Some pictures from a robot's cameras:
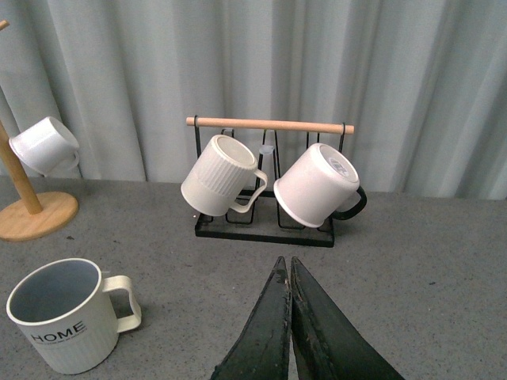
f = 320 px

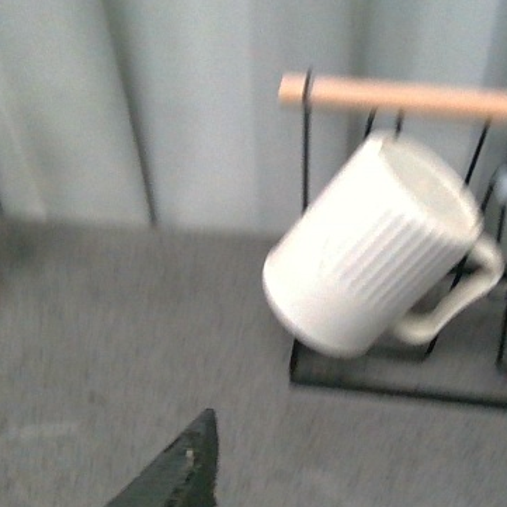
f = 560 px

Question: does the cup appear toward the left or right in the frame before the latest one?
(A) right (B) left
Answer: B

